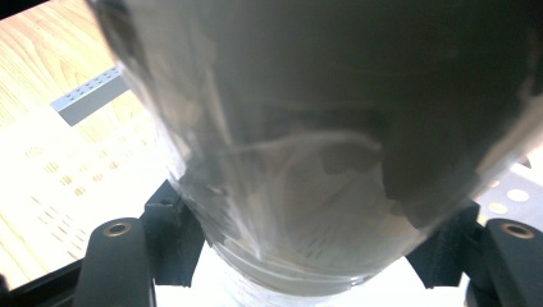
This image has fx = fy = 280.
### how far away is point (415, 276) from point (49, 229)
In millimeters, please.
218 mm

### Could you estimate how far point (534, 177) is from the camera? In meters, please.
0.138 m

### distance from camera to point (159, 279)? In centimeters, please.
7.7 cm

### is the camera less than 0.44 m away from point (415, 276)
yes

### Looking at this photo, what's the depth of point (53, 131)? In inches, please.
6.4 in

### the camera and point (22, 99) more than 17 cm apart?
yes

